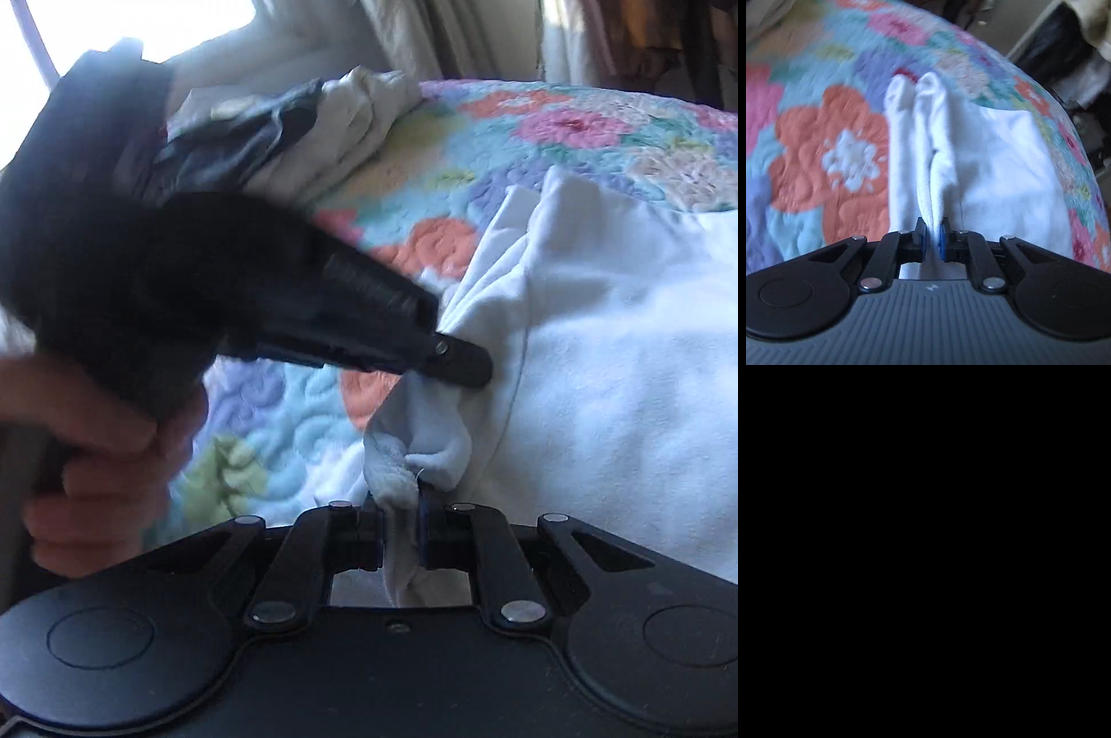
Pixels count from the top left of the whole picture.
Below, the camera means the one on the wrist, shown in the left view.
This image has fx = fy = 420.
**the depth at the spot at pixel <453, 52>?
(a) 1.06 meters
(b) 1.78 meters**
a

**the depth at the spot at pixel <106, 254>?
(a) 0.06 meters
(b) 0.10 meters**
b

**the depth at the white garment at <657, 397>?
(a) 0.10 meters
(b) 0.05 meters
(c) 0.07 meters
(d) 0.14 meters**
d

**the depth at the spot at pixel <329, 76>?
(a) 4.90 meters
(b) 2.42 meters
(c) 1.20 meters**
c

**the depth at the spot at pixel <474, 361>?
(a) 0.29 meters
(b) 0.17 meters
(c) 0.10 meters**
b

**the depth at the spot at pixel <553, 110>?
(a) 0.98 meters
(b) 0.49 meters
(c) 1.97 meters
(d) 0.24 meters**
b

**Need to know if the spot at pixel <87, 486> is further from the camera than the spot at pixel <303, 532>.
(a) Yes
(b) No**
a

